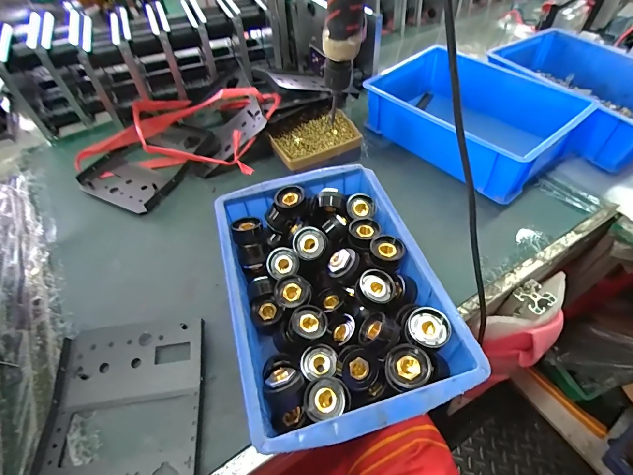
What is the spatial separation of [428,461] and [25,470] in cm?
46.9

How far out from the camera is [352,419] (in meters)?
0.27

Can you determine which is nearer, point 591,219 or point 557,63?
point 591,219

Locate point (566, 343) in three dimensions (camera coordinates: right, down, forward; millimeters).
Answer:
(688, 293, 951)

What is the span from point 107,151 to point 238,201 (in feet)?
1.03

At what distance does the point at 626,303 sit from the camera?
1.04m

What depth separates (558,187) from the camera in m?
0.53

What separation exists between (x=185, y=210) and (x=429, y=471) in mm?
514

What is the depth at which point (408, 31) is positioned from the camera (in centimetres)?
92.9

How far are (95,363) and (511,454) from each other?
41.94 inches

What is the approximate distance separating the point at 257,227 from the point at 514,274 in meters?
0.33

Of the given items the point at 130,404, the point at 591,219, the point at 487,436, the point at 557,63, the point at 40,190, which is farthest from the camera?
the point at 487,436

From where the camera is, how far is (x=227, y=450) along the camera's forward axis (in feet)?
1.18

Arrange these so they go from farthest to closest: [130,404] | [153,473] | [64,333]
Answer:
1. [64,333]
2. [130,404]
3. [153,473]

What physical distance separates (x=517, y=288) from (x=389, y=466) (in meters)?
0.30

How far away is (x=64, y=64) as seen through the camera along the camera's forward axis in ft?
2.04

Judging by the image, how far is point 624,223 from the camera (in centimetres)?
49.1

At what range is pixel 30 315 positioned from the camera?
0.43 metres

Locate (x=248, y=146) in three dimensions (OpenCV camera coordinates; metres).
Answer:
(-0.108, -0.144, 0.544)

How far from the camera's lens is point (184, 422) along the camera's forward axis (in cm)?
34.5

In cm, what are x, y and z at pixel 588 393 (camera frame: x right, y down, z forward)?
(69.5, 40.0, 88.1)

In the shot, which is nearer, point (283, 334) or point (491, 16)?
point (283, 334)

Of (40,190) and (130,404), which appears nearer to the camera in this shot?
(130,404)
